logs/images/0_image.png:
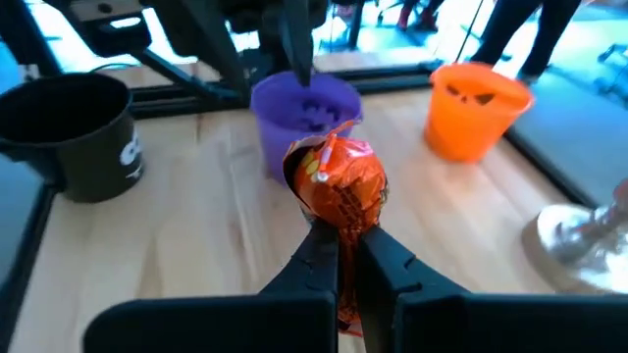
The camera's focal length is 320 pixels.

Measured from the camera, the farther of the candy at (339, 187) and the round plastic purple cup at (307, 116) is the round plastic purple cup.
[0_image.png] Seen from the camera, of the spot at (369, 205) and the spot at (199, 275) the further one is the spot at (199, 275).
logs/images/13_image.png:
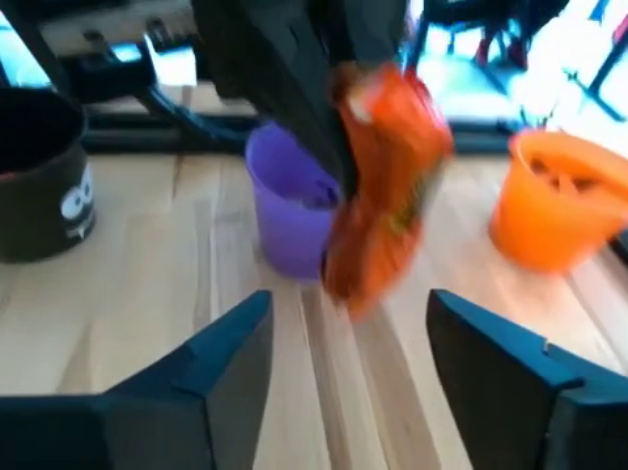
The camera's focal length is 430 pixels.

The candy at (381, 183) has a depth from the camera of 11.7 cm.
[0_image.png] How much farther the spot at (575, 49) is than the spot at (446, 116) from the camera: 270.6 cm.
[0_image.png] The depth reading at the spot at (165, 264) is 37.0 cm.
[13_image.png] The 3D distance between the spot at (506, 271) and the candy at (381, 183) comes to 43.1 cm.
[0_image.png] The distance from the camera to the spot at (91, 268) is 35.7 cm.
